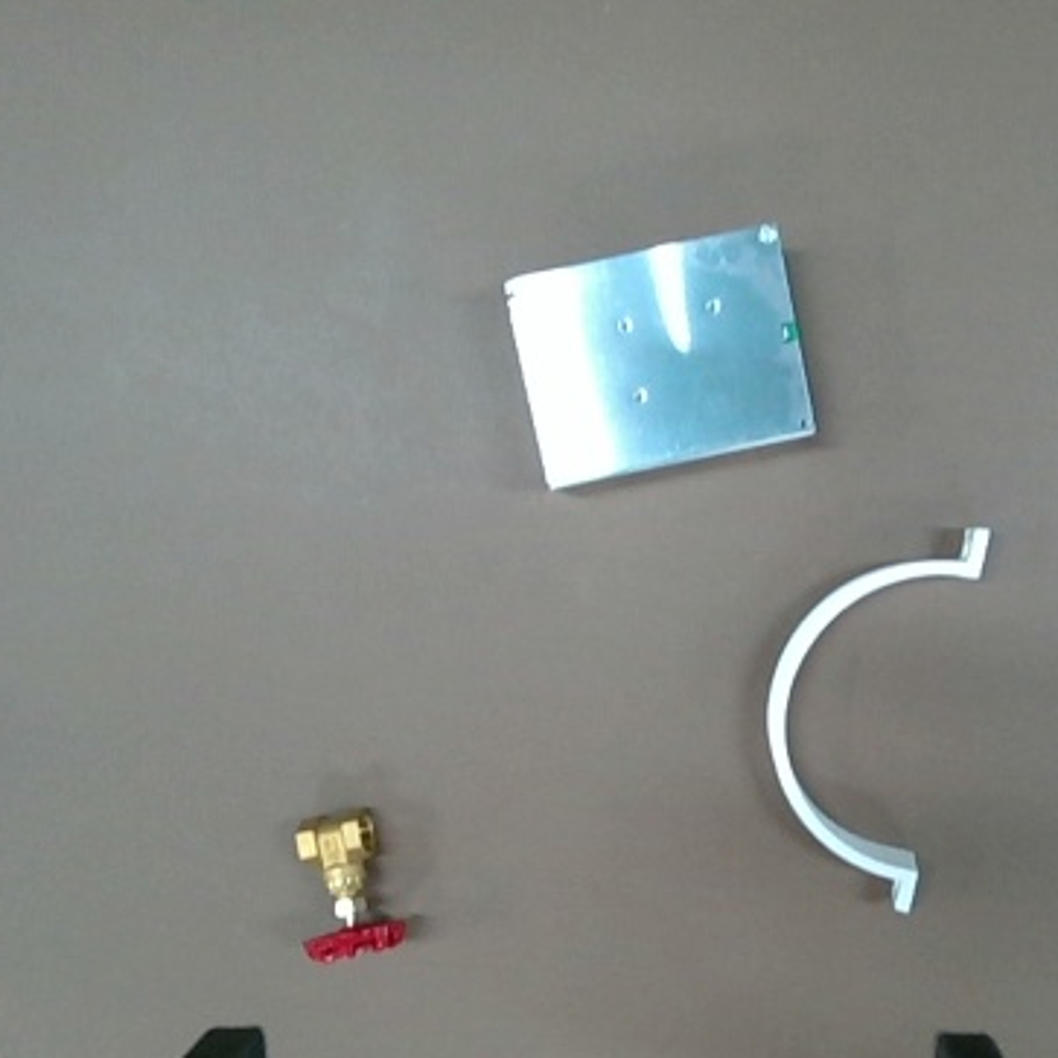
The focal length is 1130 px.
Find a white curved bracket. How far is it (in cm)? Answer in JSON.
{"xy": [872, 858], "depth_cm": 58.1}
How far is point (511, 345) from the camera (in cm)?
56.8
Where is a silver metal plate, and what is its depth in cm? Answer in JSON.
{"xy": [657, 357], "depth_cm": 53.0}
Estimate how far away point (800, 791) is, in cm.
57.8
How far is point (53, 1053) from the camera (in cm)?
62.3
